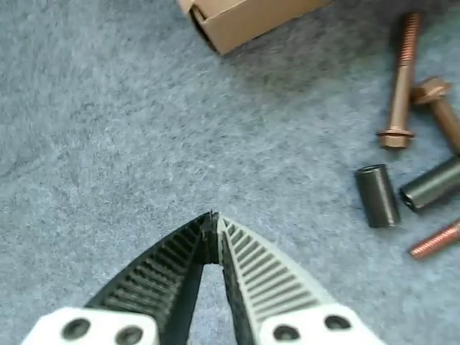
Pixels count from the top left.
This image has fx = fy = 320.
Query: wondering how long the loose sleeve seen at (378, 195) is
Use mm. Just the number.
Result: 34
